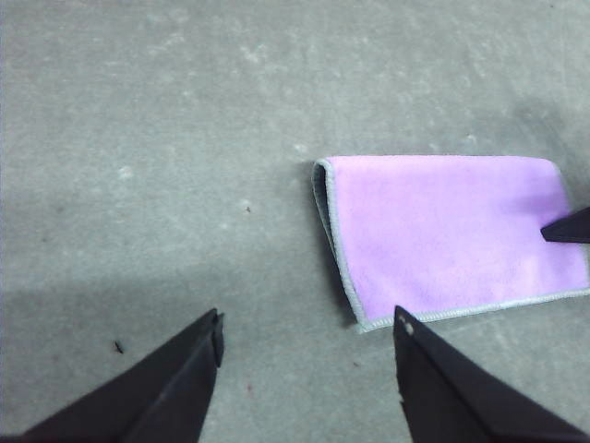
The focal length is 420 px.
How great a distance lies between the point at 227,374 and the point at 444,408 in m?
0.18

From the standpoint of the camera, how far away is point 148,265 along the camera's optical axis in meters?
0.26

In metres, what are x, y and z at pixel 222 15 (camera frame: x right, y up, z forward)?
(-0.061, 0.175, 0.360)

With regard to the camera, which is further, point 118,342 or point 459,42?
point 459,42

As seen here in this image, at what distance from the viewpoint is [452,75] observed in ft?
1.39

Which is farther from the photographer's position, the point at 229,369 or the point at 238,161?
the point at 238,161

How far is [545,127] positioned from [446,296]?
256mm

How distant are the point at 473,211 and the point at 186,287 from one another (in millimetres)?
229

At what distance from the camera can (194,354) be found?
9.8cm

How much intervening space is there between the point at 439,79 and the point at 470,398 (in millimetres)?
392

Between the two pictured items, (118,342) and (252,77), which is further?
(252,77)

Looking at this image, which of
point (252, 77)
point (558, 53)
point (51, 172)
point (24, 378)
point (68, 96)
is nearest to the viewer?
point (24, 378)

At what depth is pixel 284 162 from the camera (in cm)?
31.6

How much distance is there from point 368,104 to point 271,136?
0.334 ft

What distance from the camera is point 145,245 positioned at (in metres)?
0.26

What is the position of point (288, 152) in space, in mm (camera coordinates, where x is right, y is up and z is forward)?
(-5, 53, 321)

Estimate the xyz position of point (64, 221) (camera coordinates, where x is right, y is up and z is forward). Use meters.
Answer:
(-0.135, 0.000, 0.251)

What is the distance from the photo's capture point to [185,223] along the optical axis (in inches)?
10.74

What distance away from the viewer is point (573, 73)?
49.9 centimetres

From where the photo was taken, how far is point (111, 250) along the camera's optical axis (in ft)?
0.83

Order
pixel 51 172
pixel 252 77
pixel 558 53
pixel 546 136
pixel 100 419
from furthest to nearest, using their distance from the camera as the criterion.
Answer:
pixel 558 53 > pixel 546 136 > pixel 252 77 > pixel 51 172 > pixel 100 419

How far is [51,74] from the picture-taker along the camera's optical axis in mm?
288

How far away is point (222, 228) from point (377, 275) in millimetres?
109
